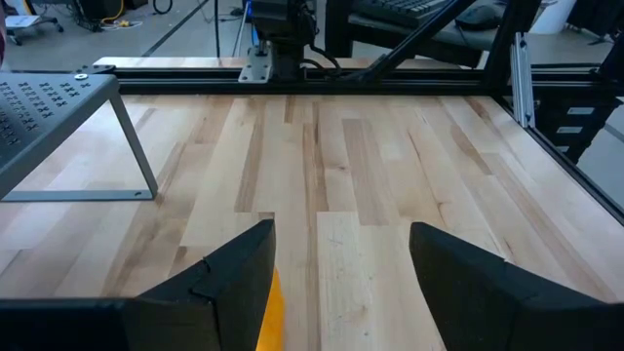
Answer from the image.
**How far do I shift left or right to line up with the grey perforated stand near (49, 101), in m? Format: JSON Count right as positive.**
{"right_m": -0.204}

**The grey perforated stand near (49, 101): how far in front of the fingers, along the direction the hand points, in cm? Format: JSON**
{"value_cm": 13.5}

